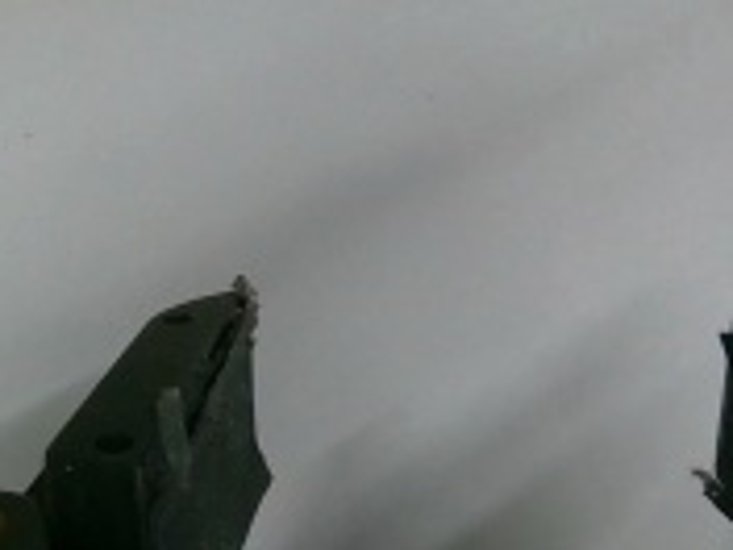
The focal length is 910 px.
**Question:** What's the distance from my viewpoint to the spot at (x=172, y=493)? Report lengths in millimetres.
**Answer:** 71 mm

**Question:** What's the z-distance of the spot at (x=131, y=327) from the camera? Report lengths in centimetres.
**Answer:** 13.4 cm

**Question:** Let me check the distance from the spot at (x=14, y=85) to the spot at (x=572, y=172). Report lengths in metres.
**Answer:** 0.094 m

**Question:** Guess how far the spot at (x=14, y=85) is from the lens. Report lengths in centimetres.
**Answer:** 15.1 cm

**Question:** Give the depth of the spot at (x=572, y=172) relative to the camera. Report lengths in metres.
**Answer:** 0.157 m

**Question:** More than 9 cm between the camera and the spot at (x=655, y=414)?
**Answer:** yes

